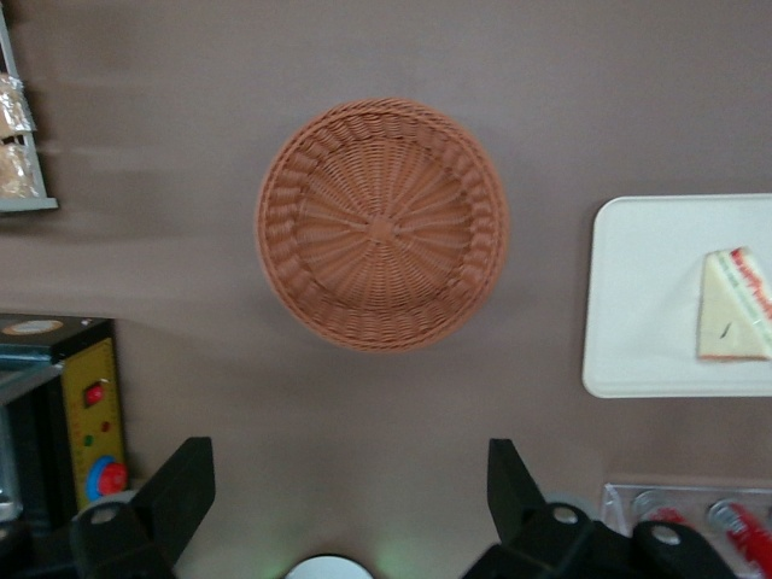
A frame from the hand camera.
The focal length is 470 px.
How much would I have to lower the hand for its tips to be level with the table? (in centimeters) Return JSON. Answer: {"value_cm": 45.1}
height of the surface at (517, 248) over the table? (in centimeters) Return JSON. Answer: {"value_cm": 0.0}
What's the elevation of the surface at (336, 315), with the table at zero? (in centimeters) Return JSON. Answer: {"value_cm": 2.8}
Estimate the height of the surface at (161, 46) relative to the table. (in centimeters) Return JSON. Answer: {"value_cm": 0.0}
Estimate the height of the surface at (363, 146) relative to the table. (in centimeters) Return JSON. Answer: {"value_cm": 1.5}
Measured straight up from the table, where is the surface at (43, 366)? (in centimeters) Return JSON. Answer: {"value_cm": 13.0}
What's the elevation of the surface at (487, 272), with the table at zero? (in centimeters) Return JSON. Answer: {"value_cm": 5.6}
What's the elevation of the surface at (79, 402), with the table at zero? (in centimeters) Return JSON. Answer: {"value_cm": 8.7}
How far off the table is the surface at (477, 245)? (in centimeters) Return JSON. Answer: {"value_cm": 3.4}
